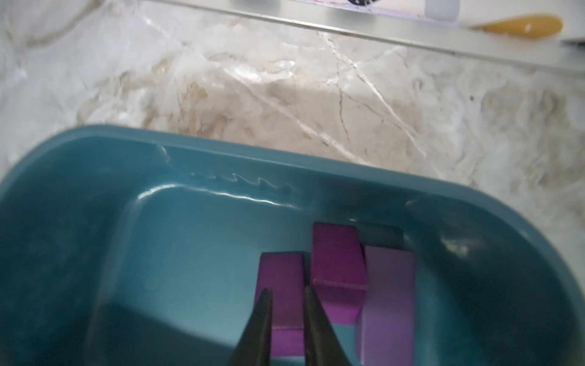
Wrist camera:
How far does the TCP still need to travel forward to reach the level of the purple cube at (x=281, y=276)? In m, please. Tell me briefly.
Roughly 0.026 metres ahead of the tips.
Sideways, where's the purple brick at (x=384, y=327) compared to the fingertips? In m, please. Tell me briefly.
Close to 0.053 metres to the right.
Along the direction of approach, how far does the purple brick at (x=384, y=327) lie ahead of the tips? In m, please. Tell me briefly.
About 0.006 metres, forward only.
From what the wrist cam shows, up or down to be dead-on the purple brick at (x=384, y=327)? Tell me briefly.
Needs to go down.
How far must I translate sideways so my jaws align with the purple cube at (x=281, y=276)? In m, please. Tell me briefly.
Estimate: 0.005 metres to the left.
